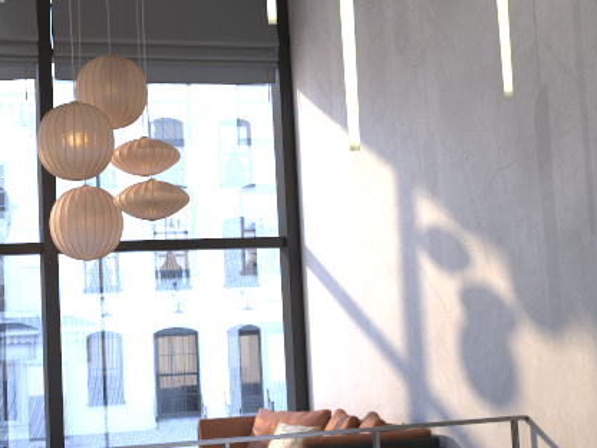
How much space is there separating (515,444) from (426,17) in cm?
255

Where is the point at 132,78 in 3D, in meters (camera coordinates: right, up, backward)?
(-1.05, 0.92, -7.99)

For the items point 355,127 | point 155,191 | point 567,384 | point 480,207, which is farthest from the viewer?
point 155,191

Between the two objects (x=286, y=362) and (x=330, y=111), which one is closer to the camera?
(x=330, y=111)

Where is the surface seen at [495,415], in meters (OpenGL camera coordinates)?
(1.05, -1.02, -6.82)

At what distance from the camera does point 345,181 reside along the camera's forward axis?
8692 millimetres

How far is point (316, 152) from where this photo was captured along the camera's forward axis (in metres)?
9.19

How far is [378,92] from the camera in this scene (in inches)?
321

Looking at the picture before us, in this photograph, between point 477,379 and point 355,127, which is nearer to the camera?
point 355,127

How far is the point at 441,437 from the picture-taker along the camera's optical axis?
742 centimetres

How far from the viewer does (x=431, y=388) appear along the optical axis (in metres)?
7.53

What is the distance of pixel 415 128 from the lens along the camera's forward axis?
7.65 m

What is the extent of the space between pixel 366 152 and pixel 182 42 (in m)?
1.83

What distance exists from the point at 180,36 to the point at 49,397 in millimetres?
2762

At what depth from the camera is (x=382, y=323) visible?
8.17m

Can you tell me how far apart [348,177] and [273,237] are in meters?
1.10

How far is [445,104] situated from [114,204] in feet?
7.25

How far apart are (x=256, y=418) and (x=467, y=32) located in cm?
342

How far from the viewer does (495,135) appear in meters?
6.74

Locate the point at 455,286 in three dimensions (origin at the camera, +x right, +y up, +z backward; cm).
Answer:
(88, -35, -721)

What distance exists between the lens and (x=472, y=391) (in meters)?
7.05

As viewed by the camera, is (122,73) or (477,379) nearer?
(477,379)

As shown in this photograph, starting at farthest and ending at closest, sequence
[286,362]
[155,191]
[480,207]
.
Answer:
[286,362] → [155,191] → [480,207]
